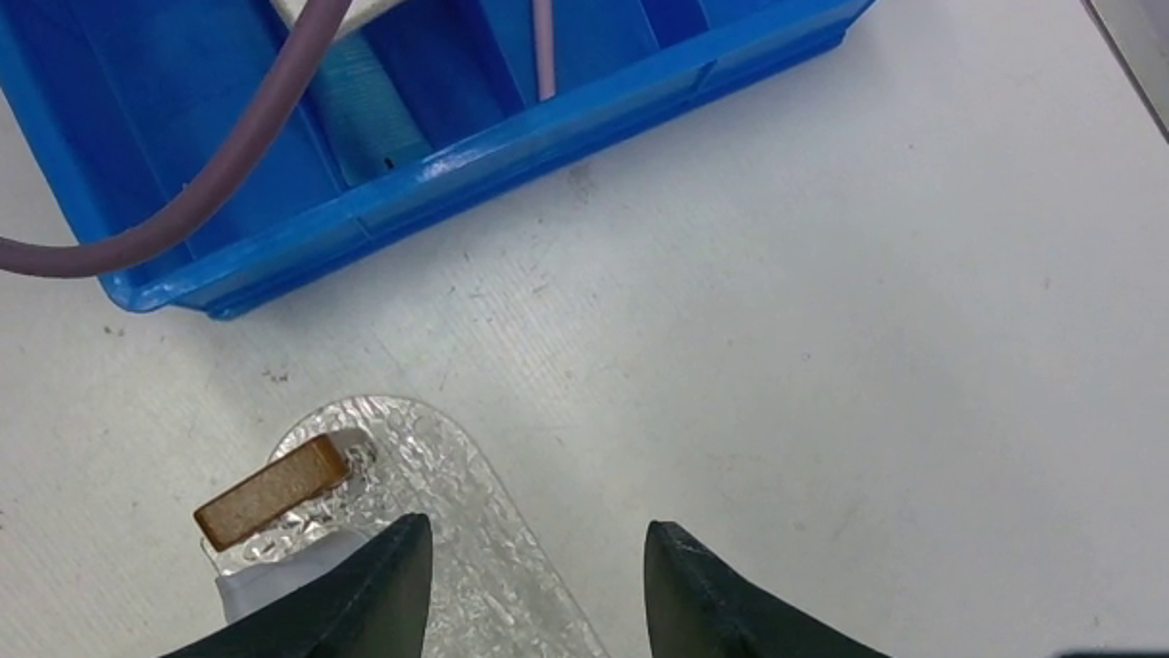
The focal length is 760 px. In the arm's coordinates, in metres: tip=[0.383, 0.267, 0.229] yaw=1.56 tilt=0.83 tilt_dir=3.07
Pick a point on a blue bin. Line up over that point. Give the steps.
Blue bin: pixel (127, 79)
Where the gripper would land: (510, 462)
Offset right in the image ≈ -0.178 m
Offset up in the image ≈ 0.178 m
Image right, in the arm's axes = (cos(yaw), sin(yaw)) = (cos(1.56), sin(1.56)) = (0.011, 1.000)
Image up, in the arm's axes = (-sin(yaw), cos(yaw)) = (-1.000, 0.011)
Move = offset right × image right + offset up × image up = -0.178 × (0.011, 1.000) + 0.178 × (-1.000, 0.011) = (-0.180, -0.176) m
Goal = tip + move = (0.383, 0.267) + (-0.180, -0.176) = (0.203, 0.091) m
Length of the move = √((-0.180)² + (-0.176)²) = 0.252 m
Lined up already (within 0.02 m)? 0.252 ≥ 0.02, so no
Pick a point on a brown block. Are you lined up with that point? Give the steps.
Brown block: pixel (312, 468)
Where the gripper would land: (510, 462)
Offset right in the image ≈ -0.076 m
Offset up in the image ≈ 0.003 m
Image right, in the arm's axes = (cos(yaw), sin(yaw)) = (cos(1.56), sin(1.56)) = (0.011, 1.000)
Image up, in the arm's axes = (-sin(yaw), cos(yaw)) = (-1.000, 0.011)
Move = offset right × image right + offset up × image up = -0.076 × (0.011, 1.000) + 0.003 × (-1.000, 0.011) = (-0.004, -0.076) m
Goal = tip + move = (0.383, 0.267) + (-0.004, -0.076) = (0.379, 0.191) m
Length of the move = √((-0.004)² + (-0.076)²) = 0.076 m
Lined up (within 0.02 m)? 0.076 ≥ 0.02, so no
